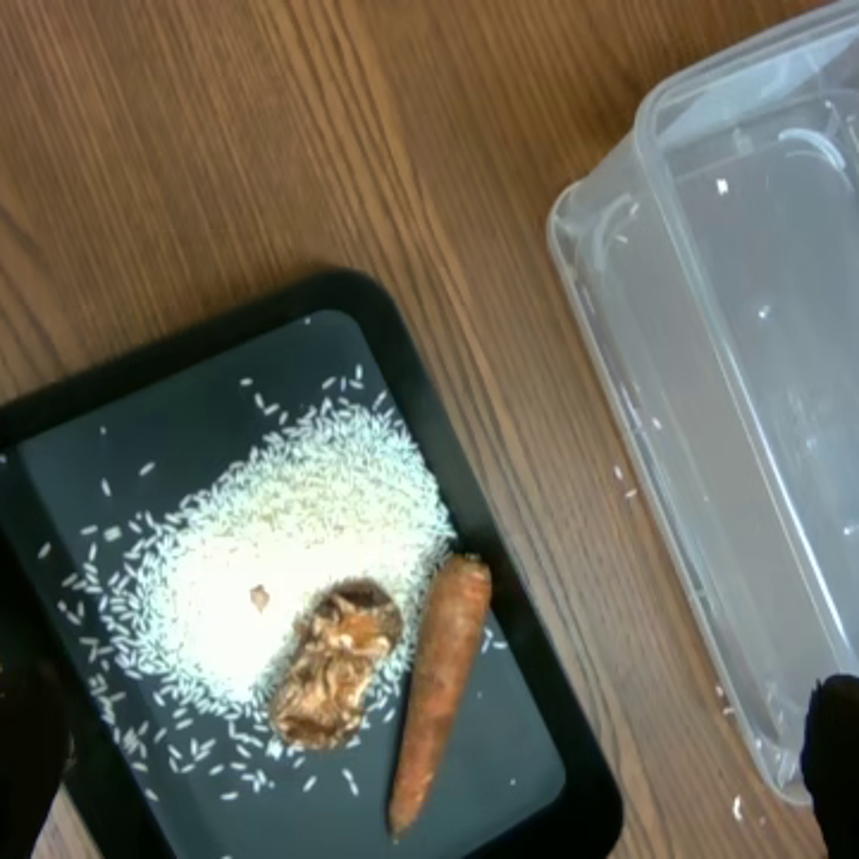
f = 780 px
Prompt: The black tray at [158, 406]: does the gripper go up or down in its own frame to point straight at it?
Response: down

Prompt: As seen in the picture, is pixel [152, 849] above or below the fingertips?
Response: below

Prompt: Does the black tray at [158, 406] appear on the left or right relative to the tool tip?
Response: left

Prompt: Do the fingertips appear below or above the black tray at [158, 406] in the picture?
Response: below

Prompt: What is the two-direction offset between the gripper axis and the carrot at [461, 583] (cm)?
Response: right 0.9 cm, down 12.8 cm

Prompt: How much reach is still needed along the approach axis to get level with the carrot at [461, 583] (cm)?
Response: about 19.4 cm

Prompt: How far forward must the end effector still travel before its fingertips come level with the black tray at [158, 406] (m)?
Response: about 0.223 m

